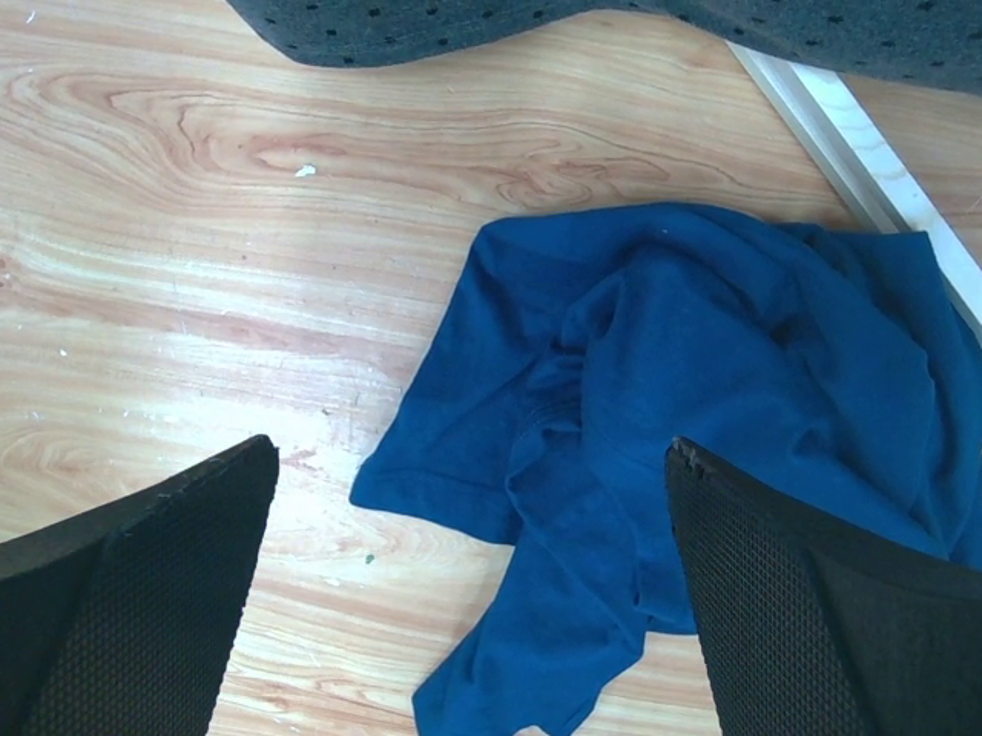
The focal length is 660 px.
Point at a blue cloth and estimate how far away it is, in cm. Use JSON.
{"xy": [651, 322], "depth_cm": 26.3}
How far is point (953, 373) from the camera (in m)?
0.267
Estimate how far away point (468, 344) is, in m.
0.324
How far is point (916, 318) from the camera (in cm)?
26.4
